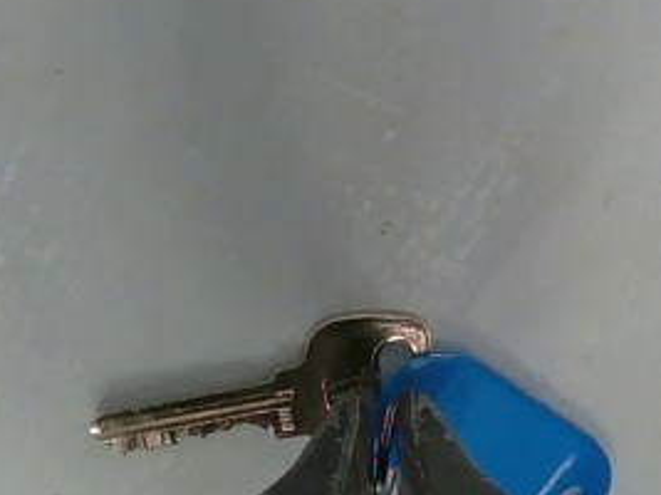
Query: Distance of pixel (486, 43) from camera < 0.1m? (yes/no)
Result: no
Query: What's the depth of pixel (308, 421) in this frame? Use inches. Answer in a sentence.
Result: Pixel (308, 421) is at a depth of 6.1in.
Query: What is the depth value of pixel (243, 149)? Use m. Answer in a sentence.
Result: In this image, the depth of pixel (243, 149) is roughly 0.142m.
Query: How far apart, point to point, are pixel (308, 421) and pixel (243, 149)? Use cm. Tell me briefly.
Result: Straight-line distance, pixel (308, 421) to pixel (243, 149): 4.5cm.
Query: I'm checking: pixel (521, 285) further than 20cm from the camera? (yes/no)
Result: no
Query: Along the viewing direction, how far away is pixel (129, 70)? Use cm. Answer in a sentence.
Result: Pixel (129, 70) is at a depth of 13.6cm.
